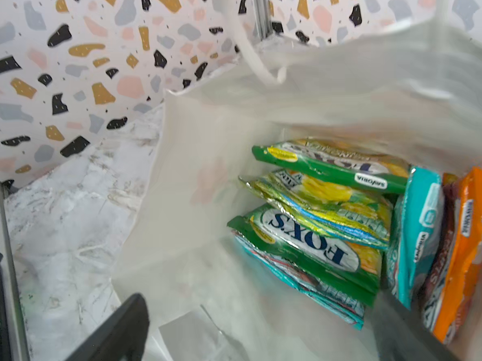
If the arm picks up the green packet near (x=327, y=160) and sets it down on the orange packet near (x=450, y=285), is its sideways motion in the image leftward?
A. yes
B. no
B
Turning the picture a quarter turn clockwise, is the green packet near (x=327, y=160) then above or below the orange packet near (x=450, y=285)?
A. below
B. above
B
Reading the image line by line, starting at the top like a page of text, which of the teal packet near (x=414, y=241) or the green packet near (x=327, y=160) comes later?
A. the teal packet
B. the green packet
A
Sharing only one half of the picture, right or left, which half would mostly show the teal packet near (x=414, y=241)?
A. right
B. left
A
